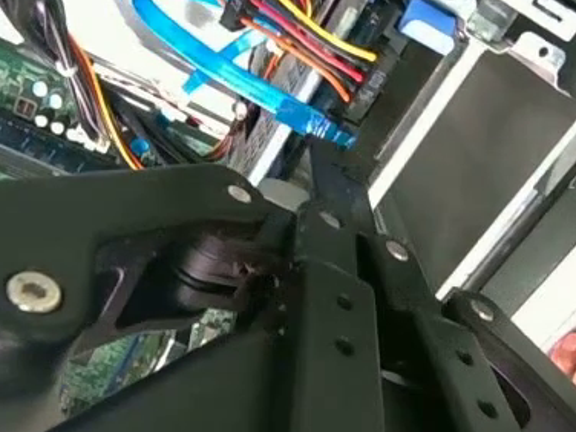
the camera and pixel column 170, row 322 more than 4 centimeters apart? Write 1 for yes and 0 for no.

1

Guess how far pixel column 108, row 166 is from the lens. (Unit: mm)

344 millimeters or so.

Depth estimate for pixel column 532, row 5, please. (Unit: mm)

Around 170 millimeters.

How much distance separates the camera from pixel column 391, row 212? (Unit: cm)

The depth is 33.8 centimeters.

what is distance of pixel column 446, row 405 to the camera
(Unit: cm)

Around 8.3 centimeters.

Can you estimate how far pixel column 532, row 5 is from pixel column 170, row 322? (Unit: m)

I'd say 0.135 meters.

